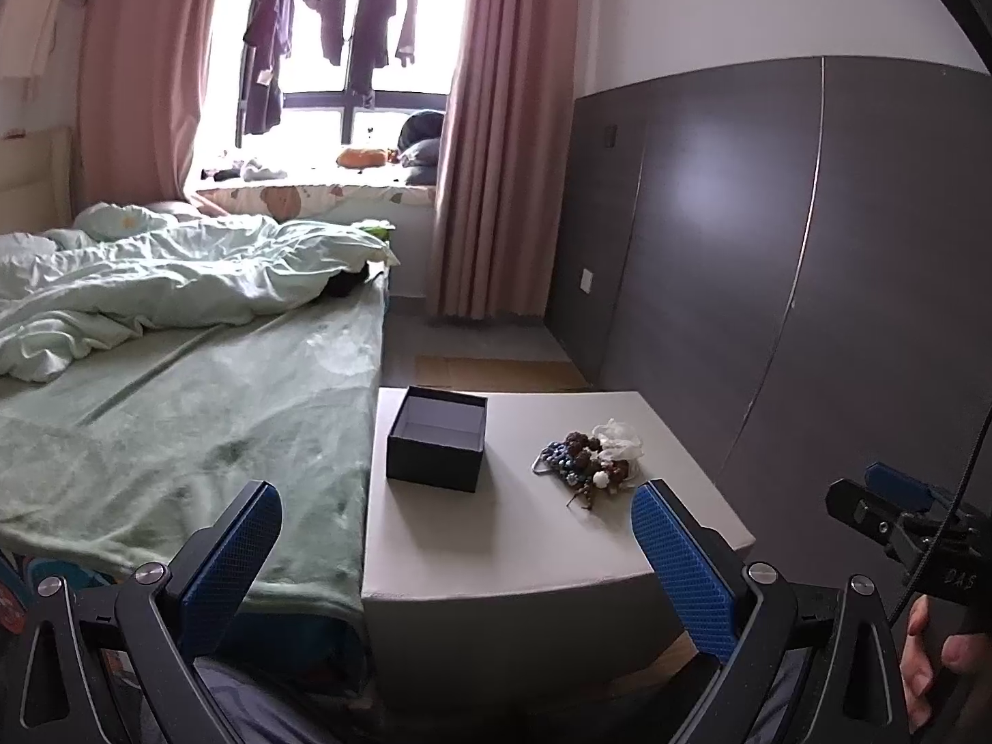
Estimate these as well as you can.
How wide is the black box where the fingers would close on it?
10.2 cm
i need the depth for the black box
44.9 cm
